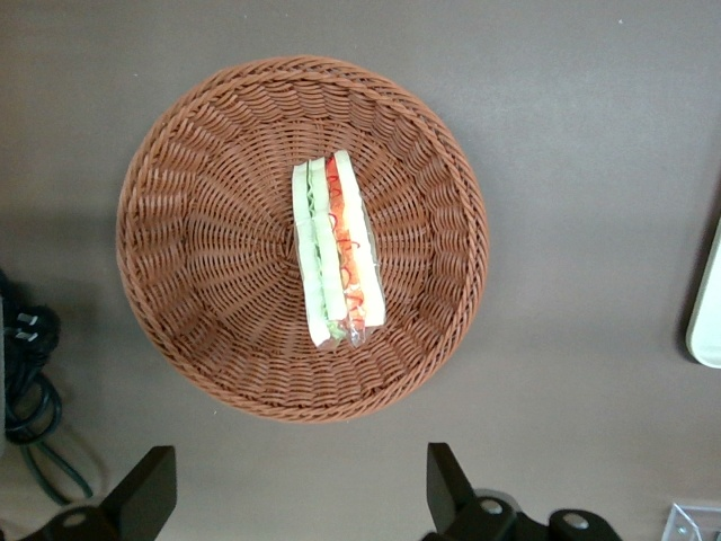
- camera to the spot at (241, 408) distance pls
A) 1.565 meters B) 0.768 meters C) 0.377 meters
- C)
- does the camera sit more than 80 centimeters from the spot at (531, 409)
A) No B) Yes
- A)
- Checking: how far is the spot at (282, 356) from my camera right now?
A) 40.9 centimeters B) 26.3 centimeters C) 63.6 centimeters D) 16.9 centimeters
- A)
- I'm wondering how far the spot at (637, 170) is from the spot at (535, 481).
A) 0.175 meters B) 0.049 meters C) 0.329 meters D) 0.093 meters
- C)
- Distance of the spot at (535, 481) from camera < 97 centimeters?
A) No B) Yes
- B)
